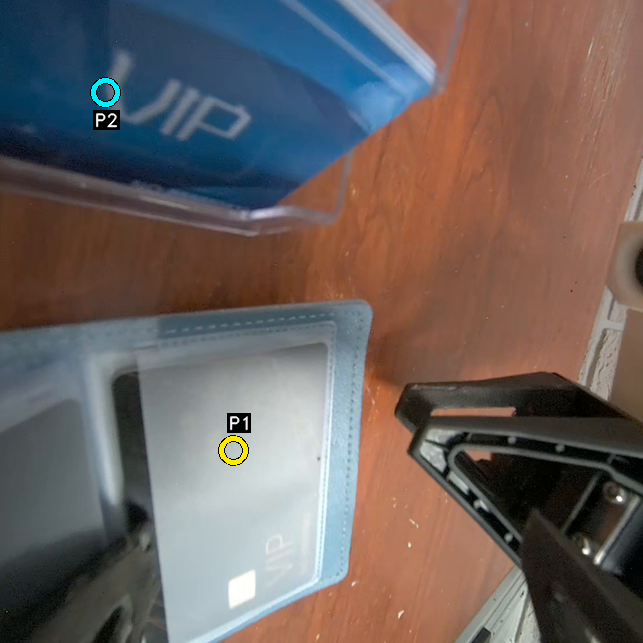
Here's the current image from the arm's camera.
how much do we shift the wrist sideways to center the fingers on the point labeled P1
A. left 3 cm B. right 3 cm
A
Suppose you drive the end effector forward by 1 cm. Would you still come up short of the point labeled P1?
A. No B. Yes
B
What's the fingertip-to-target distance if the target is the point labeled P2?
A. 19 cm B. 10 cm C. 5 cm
B
